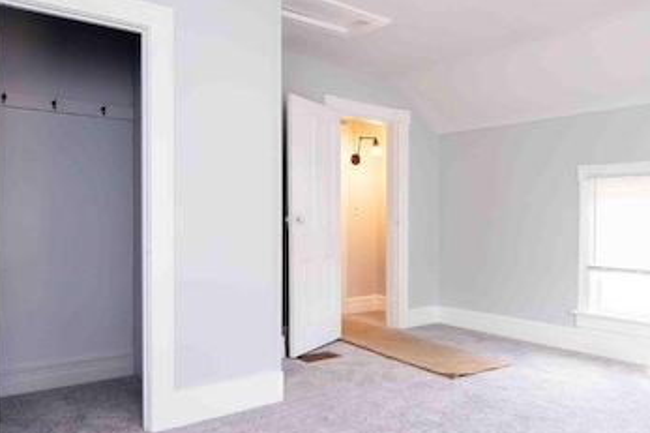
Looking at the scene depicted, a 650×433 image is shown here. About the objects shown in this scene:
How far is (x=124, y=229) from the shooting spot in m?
3.86

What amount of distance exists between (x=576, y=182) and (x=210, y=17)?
10.3 ft

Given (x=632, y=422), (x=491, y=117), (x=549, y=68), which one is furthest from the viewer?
(x=491, y=117)

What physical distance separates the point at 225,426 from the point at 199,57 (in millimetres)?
1914

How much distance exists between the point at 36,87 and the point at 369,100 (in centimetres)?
279

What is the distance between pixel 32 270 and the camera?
11.6ft

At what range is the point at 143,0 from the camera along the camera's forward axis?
2842mm

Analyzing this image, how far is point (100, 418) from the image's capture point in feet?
9.69

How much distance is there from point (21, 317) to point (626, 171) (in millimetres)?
4346

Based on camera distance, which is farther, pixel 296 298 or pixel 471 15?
pixel 296 298

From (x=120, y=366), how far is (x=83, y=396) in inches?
18.1

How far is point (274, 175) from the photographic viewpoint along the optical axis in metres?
3.27

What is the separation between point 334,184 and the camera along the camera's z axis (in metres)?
4.85

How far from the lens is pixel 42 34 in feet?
12.0

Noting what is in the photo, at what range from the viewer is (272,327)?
3209 millimetres

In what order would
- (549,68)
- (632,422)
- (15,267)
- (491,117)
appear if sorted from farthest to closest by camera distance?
1. (491,117)
2. (549,68)
3. (15,267)
4. (632,422)

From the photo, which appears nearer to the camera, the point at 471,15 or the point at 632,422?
the point at 632,422

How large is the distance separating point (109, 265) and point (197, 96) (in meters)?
1.49

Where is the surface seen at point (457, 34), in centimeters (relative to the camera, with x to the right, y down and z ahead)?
(97, -129, 410)

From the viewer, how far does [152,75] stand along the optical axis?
2.84 meters

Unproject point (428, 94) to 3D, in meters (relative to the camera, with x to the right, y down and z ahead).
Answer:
(0.99, -1.14, 5.39)

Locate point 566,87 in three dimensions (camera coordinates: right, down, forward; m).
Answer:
(1.91, -1.00, 4.40)
